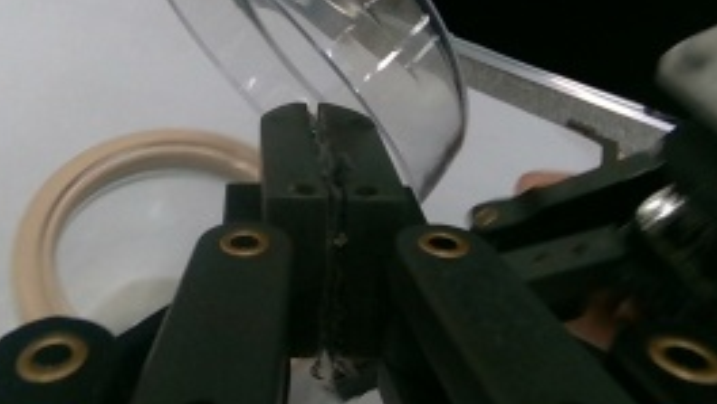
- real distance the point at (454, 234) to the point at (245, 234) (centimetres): 2.8
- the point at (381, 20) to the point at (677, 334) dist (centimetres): 7.2
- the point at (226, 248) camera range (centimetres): 7.5
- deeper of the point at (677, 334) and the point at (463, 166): point at (463, 166)
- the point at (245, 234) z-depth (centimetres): 7.8
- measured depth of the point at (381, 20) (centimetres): 11.4
